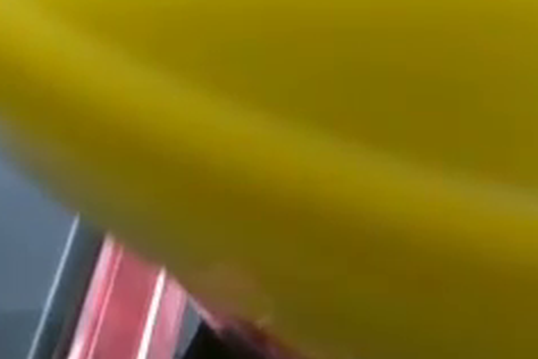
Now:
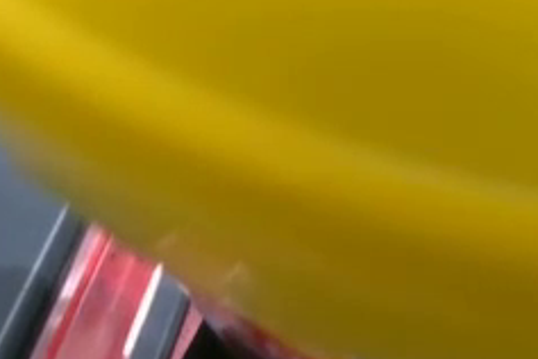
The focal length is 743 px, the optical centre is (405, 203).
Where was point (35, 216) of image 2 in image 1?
out of view
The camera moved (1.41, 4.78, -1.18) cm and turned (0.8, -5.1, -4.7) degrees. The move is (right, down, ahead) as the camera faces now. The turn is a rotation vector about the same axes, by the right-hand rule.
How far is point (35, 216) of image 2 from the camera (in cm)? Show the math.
In image 1: out of view, so can't triangulate
Depth by eye ~ 23.7 cm
